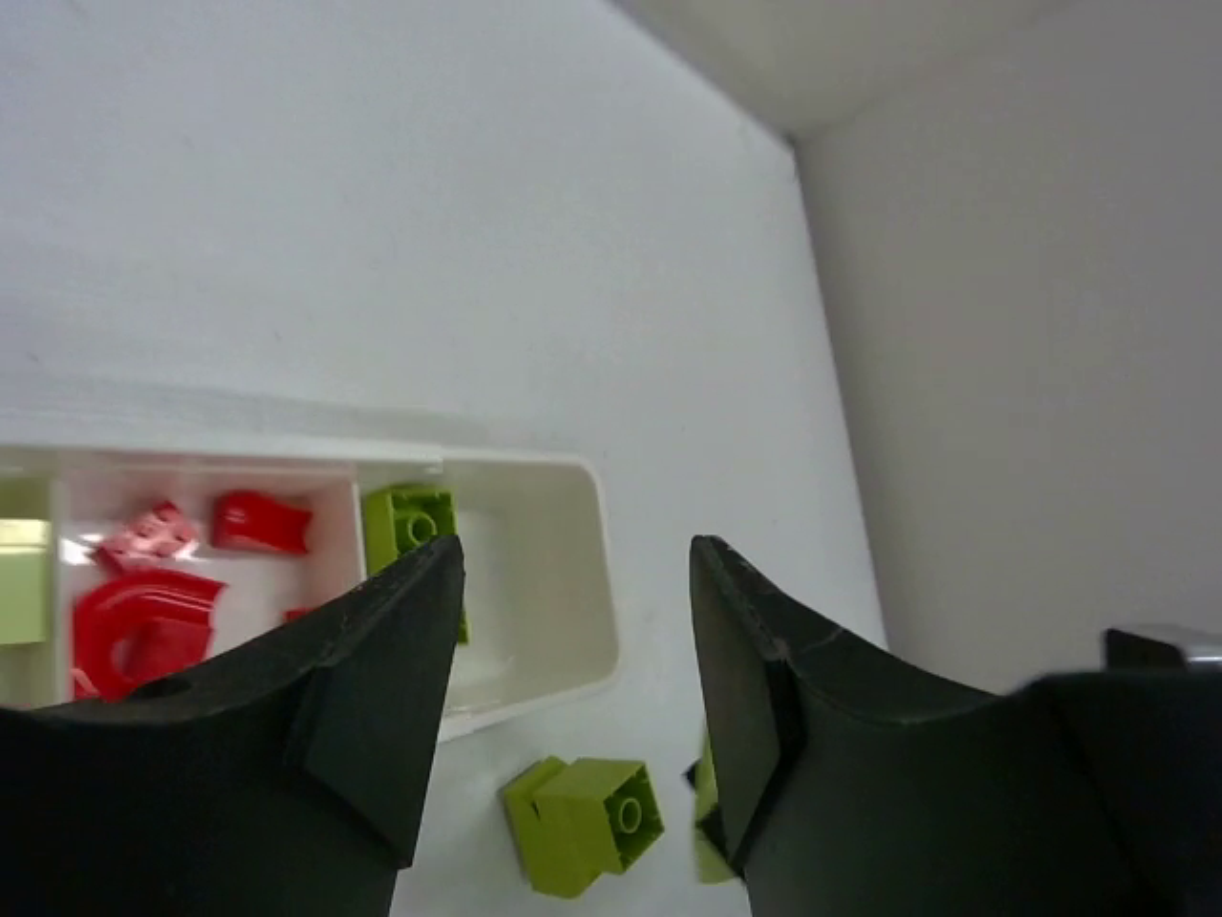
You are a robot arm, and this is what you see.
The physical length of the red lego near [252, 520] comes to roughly 3.2 cm.
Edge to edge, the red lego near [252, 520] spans 1.9 cm.
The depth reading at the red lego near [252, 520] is 25.1 cm.
